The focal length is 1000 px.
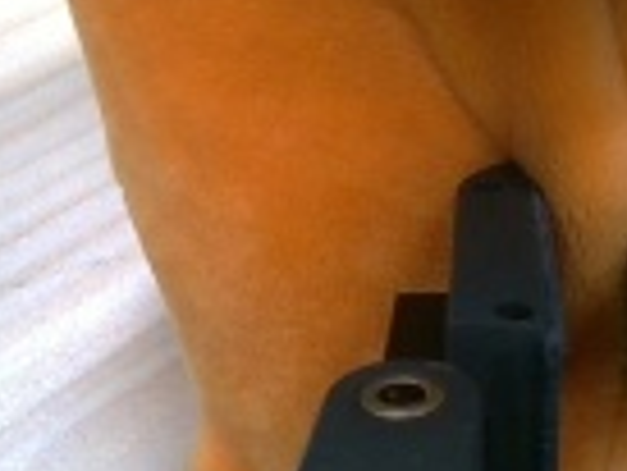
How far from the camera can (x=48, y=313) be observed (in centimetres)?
17.9

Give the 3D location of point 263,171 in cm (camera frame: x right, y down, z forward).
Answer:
(-0.5, -0.7, 11.6)

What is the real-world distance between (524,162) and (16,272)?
0.114m

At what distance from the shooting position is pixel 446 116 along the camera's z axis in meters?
0.097

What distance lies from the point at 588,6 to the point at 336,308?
0.042m

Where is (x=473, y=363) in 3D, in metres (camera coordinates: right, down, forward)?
(0.012, 0.010, 0.076)

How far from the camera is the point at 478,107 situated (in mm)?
95

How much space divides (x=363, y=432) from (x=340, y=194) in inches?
1.56

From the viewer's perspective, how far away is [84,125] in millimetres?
203

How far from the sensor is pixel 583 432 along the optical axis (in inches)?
4.03

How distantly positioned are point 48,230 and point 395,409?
0.129 meters

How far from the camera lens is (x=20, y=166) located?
0.646 ft

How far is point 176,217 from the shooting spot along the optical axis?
0.116 meters

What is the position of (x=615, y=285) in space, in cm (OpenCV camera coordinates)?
(3.0, 0.5, 9.5)

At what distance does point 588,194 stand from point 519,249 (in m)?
0.012

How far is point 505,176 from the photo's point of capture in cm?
9.5

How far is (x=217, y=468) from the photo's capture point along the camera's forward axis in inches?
5.71
